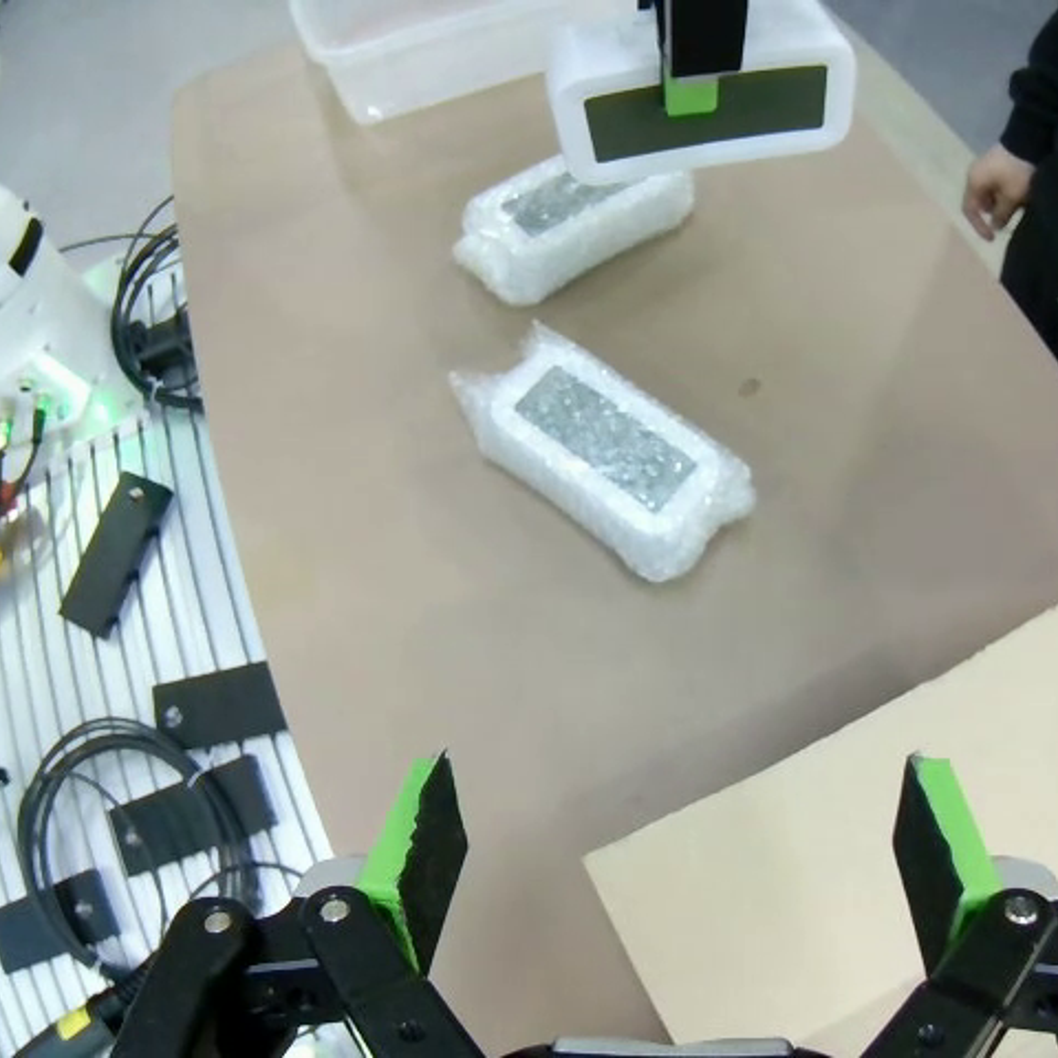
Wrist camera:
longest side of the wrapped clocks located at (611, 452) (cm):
15.7
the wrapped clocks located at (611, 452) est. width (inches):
3.2
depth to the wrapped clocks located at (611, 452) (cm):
45.2
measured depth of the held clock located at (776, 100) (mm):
309
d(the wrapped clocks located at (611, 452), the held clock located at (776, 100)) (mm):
216
